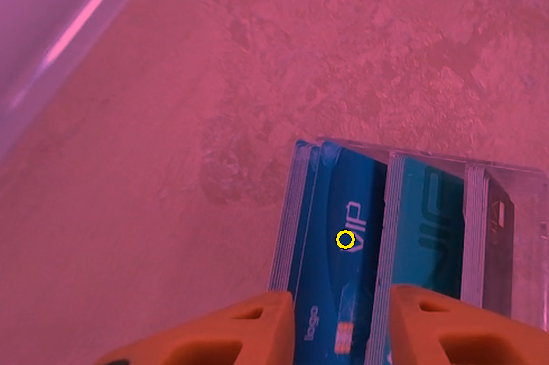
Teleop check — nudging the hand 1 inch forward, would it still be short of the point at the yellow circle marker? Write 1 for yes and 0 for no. 1
